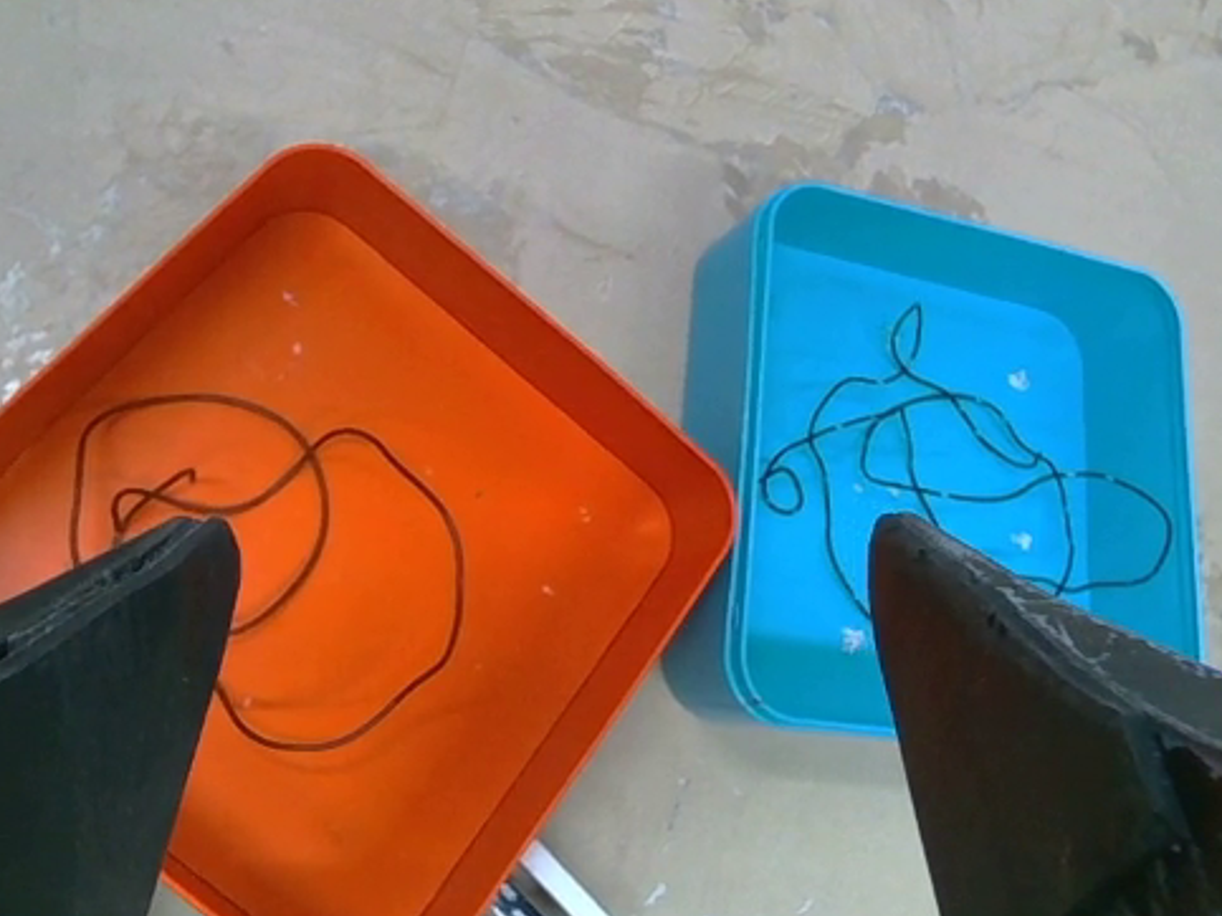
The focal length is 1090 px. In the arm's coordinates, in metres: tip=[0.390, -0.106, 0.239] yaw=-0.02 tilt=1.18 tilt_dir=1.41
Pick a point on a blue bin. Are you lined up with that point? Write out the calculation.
Blue bin: pixel (1046, 335)
Spot straight below the gripper: (348, 647)
Offset right in the image: about 0.285 m
Offset up in the image: about 0.138 m
Image right, in the arm's axes = (cos(yaw), sin(yaw)) = (cos(-0.02), sin(-0.02)) = (1.000, -0.020)
Image up, in the arm's axes = (-sin(yaw), cos(yaw)) = (0.020, 1.000)
Move = offset right * image right + offset up * image up = 0.285 * (1.000, -0.020) + 0.138 * (0.020, 1.000) = (0.288, 0.132) m
New position = tip + move = (0.390, -0.106) + (0.288, 0.132) = (0.678, 0.026) m
Distance to move = sqrt(0.288^2 + 0.132^2) = 0.317 m
Lined up (within 0.02 m)? 0.317 >= 0.02, so no
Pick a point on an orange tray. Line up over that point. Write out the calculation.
Orange tray: pixel (322, 307)
Spot straight below the gripper: (348, 647)
Offset right in the image: about -0.017 m
Offset up in the image: about 0.112 m
Image right, in the arm's axes = (cos(yaw), sin(yaw)) = (cos(-0.02), sin(-0.02)) = (1.000, -0.020)
Image up, in the arm's axes = (-sin(yaw), cos(yaw)) = (0.020, 1.000)
Move = offset right * image right + offset up * image up = -0.017 * (1.000, -0.020) + 0.112 * (0.020, 1.000) = (-0.015, 0.112) m
New position = tip + move = (0.390, -0.106) + (-0.015, 0.112) = (0.375, 0.006) m
Distance to move = sqrt((-0.015)^2 + 0.112^2) = 0.113 m
Already lined up (within 0.02 m)? 0.113 >= 0.02, so no
